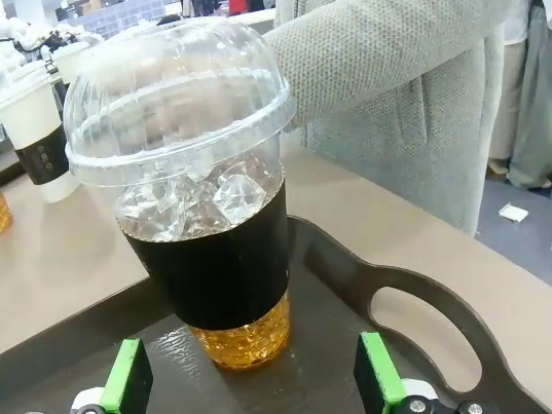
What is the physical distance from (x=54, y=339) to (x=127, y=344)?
142mm

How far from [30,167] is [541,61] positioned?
1.87 meters

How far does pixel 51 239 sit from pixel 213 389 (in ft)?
0.95

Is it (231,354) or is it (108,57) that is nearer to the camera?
(108,57)

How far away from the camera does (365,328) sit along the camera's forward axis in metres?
0.21

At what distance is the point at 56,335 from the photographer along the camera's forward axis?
21.9cm

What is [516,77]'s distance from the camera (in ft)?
4.83

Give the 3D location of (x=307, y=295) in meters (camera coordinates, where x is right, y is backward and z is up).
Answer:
(0.021, -0.246, -0.060)

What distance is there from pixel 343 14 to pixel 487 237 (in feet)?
5.00

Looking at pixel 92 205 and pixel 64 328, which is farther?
pixel 92 205

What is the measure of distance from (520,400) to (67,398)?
0.888 feet

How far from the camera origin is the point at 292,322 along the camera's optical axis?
0.23 meters

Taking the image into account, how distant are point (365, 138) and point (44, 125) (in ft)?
1.28

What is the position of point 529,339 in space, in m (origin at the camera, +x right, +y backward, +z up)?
(0.157, -0.183, -0.081)

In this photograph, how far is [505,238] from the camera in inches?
56.93

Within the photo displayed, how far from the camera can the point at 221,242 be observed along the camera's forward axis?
0.14m

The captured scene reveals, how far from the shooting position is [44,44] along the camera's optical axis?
197.9cm

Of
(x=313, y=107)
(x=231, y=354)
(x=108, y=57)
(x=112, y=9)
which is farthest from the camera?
(x=112, y=9)

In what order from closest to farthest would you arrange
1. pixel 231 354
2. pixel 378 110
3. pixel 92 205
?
pixel 231 354
pixel 378 110
pixel 92 205

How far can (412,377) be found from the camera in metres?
0.18

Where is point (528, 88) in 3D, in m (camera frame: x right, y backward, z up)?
(1.188, -1.422, 0.583)

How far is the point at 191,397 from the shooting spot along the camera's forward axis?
0.639 feet

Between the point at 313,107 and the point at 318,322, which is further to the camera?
the point at 313,107
